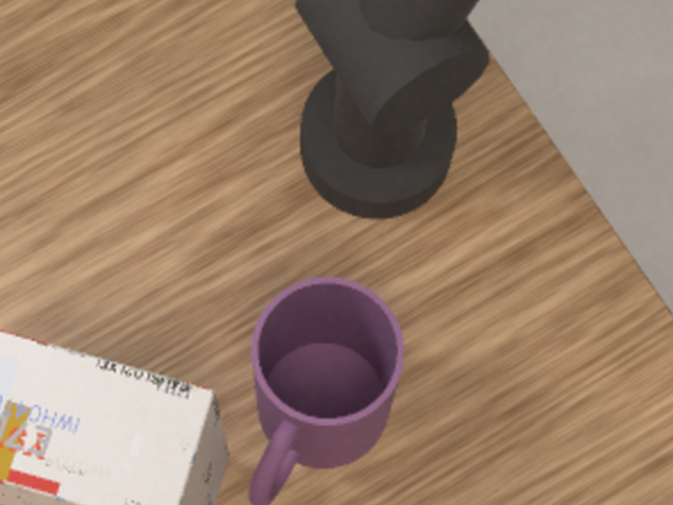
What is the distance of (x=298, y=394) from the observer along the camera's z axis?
0.805m

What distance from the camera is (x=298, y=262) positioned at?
83.1cm

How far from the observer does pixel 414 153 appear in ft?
2.672

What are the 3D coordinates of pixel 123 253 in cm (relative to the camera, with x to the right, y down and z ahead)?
(-11.3, 0.1, 83.0)

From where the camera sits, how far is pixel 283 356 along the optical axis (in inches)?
31.80

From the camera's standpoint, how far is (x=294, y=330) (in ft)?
2.544

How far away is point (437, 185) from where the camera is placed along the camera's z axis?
0.828 m

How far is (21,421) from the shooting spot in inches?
25.29

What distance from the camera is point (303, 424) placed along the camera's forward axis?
2.283 feet

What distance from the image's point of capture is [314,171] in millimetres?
816
